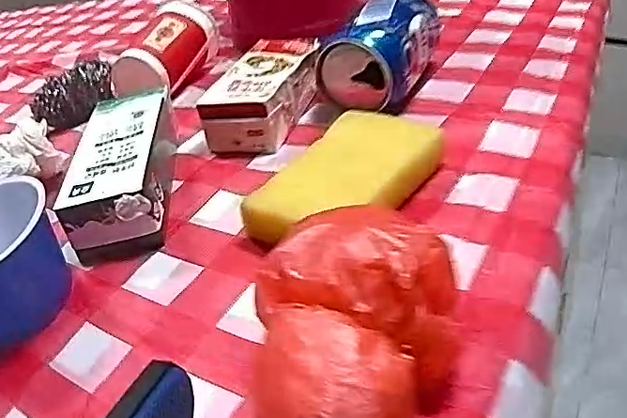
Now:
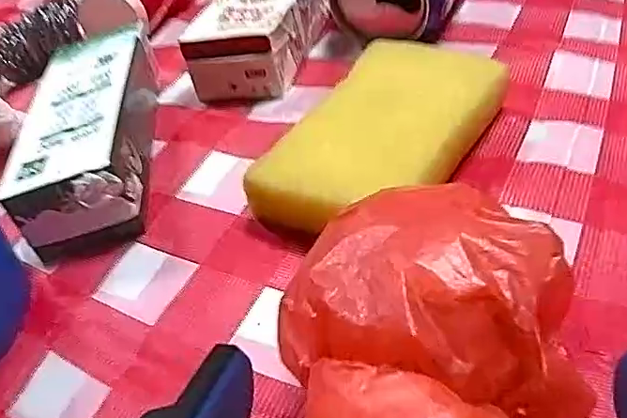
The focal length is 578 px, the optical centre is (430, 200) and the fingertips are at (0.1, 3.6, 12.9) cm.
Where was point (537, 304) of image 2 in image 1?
[416, 273]
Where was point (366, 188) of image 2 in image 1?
[321, 209]
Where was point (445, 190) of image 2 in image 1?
[369, 206]
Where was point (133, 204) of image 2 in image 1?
[157, 222]
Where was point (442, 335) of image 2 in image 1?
[354, 288]
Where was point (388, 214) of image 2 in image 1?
[328, 218]
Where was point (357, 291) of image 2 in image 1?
[302, 260]
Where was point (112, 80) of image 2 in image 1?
[144, 129]
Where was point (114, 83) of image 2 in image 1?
[146, 132]
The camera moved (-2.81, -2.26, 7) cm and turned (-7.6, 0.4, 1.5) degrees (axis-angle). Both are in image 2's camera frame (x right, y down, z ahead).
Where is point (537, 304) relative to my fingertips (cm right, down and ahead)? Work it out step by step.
Match in image 1: (416, 273)
Lens distortion: small
With the camera's turn undone = (416, 273) rotated by (7.6, -0.4, -1.5) degrees = (413, 196)
Parallax in x = 413 - 537 = -124 px
Pixels from centre = 413 - 430 = -17 px
Depth = (focal length * move right - pixels from centre * move ahead) / parallax = (578 * (-2.81) - (-17) * 7) / (-124) = (-1624.18 - (-119)) / (-124) = -1505.18 / (-124) = 12.1 cm
Right of the camera = (x - centre x) * depth / focal length = (537 - 430) * 12.1 / 578 = 2.2 cm
Down from the camera = (y - centre y) * depth / focal length = (304 - 200) * 12.1 / 578 = 2.2 cm
Offset = (right, down, depth) - fingertips = (2.2, 2.2, 12.1) - (0.1, 3.6, 12.9) = (2.1, -1.4, -0.8) cm
Would closing now pinch that exact spot? maybe
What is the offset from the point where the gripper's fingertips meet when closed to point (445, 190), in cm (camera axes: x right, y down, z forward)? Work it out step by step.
Match in image 1: (369, 206)
Lens distortion: small
With the camera's turn undone = (369, 206) rotated by (7.6, -0.4, -1.5) degrees = (364, 131)
Parallax in x = 364 - 445 = -81 px
Pixels from centre = 364 - 430 = -66 px
Depth = (focal length * move right - pixels from centre * move ahead) / parallax = (578 * (-2.81) - (-66) * 7) / (-81) = (-1624.18 - (-462)) / (-81) = -1162.18 / (-81) = 14.3 cm
Right of the camera = (x - centre x) * depth / focal length = (445 - 430) * 14.3 / 578 = 0.4 cm
Down from the camera = (y - centre y) * depth / focal length = (190 - 200) * 14.3 / 578 = -0.2 cm
Offset = (right, down, depth) - fingertips = (0.4, -0.2, 14.3) - (0.1, 3.6, 12.9) = (0.3, -3.8, 1.4) cm
Would closing now pinch that exact spot? no
